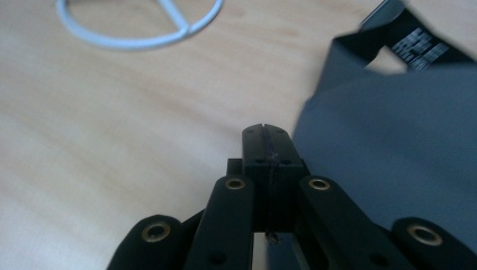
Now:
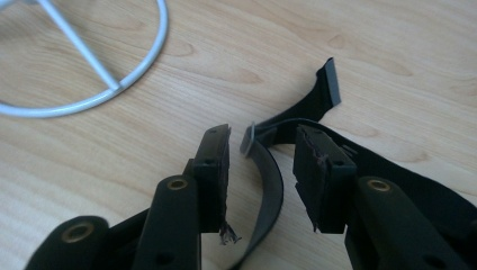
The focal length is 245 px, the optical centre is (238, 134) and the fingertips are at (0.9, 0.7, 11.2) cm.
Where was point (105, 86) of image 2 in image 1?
[176, 28]
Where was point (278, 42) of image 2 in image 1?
[311, 11]
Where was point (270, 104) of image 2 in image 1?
[306, 50]
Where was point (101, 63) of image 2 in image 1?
[177, 7]
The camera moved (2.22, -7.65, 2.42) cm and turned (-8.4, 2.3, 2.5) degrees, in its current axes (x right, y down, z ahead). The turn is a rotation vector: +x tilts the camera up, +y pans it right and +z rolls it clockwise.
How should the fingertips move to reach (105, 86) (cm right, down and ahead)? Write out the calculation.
Match in image 1: (176, 28)
Lens distortion: small
Corrected for the turn = (176, 28) rotated by (8.4, -2.3, -2.5) degrees = (154, -16)
Shift in y = -16 − 86 = -102 px
Pixels from centre = -16 − 134 = -150 px
Depth = (focal length × move down − pixels from centre × move ahead) / shift = (245 × (-7.65) − (-150) × 2.42) / (-102) = (-1874.25 − (-363)) / (-102) = -1511.25 / (-102) = 14.8 cm
Right of the camera = (x − centre x) × depth / focal length = (105 − 238) × 14.8 / 245 = -8.0 cm
Down from the camera = (y − centre y) × depth / focal length = (86 − 134) × 14.8 / 245 = -2.9 cm
Offset = (right, down, depth) − fingertips = (-8.0, -2.9, 14.8) − (0.9, 0.7, 11.2) = (-8.9, -3.6, 3.6) cm
Would the fingertips close on that exact spot? no
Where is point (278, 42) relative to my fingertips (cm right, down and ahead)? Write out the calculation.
Match in image 1: (311, 11)
Lens distortion: small
Corrected for the turn = (311, 11) rotated by (8.4, -2.3, -2.5) degrees = (300, -39)
Shift in y = -39 − 42 = -81 px
Pixels from centre = -39 − 134 = -173 px
Depth = (focal length × move down − pixels from centre × move ahead) / shift = (245 × (-7.65) − (-173) × 2.42) / (-81) = (-1874.25 − (-418.66)) / (-81) = -1455.59 / (-81) = 18.0 cm
Right of the camera = (x − centre x) × depth / focal length = (278 − 238) × 18.0 / 245 = 2.9 cm
Down from the camera = (y − centre y) × depth / focal length = (42 − 134) × 18.0 / 245 = -6.8 cm
Offset = (right, down, depth) − fingertips = (2.9, -6.8, 18.0) − (0.9, 0.7, 11.2) = (2.0, -7.5, 6.8) cm
Would the fingertips close on that exact spot? no
